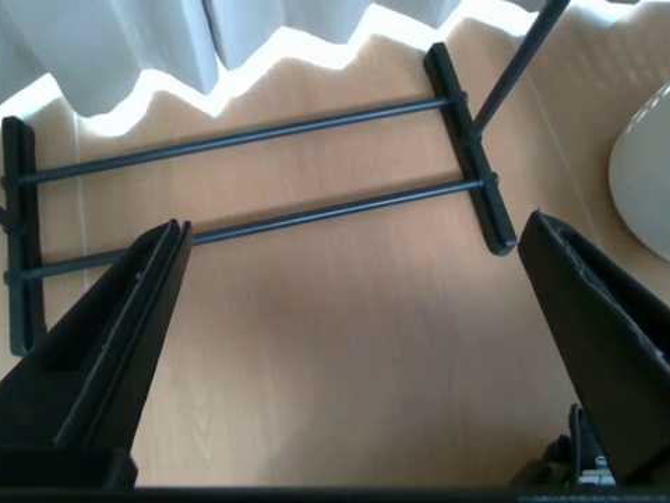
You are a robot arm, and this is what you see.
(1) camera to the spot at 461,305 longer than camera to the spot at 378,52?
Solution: no
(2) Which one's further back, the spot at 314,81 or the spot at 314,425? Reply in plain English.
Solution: Of the spot at 314,81 and the spot at 314,425, the one with the larger depth is the spot at 314,81.
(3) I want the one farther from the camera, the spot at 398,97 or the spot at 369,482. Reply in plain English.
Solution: Between the spot at 398,97 and the spot at 369,482, the greater distance from the camera belongs to the spot at 398,97.
